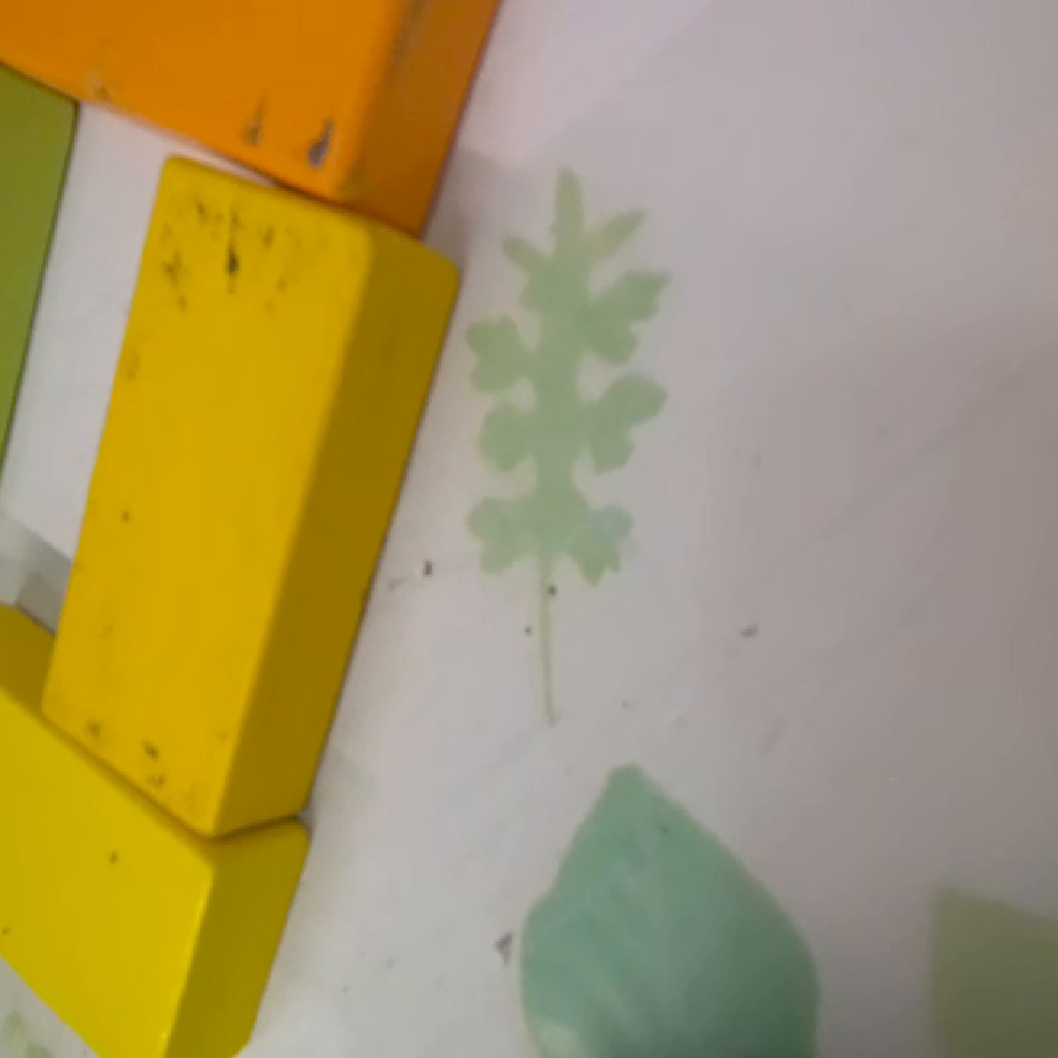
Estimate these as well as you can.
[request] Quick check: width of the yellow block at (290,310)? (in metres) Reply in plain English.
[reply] Looks like 0.032 m.
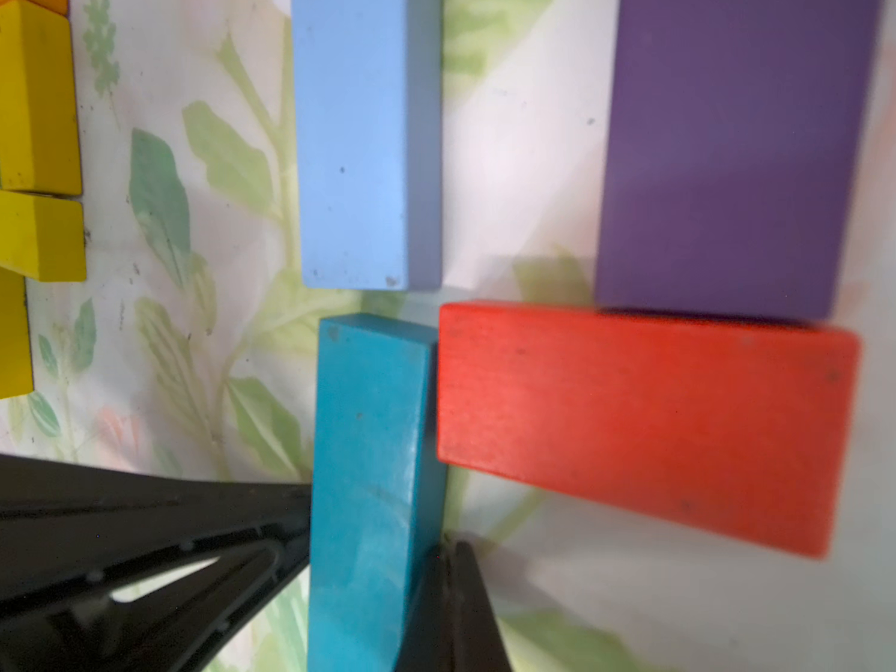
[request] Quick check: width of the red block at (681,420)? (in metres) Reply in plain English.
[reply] Looks like 0.029 m.
